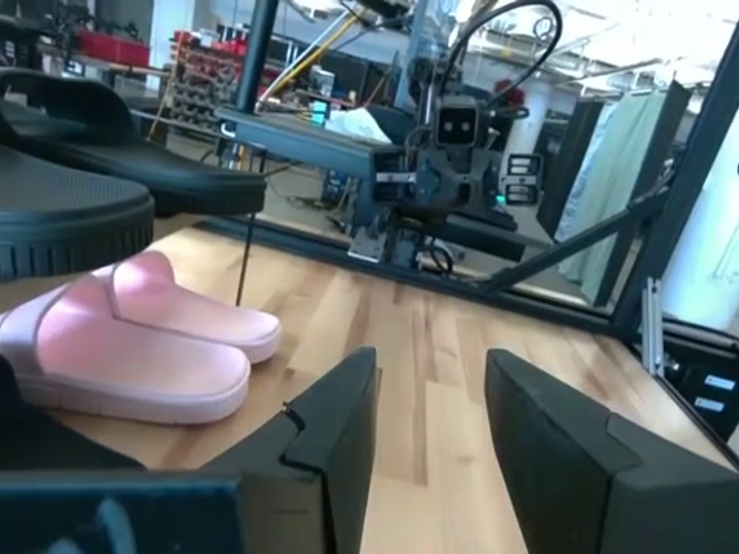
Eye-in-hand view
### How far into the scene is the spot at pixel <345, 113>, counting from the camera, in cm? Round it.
About 124 cm.

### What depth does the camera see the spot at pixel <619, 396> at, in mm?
That's 562 mm.

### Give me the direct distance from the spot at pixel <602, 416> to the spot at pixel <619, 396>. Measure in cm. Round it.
Estimated: 56 cm.

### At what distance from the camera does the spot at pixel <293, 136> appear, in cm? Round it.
That's 103 cm.

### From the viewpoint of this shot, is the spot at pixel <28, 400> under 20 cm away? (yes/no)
no

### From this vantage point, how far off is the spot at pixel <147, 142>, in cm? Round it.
Estimated at 35 cm.

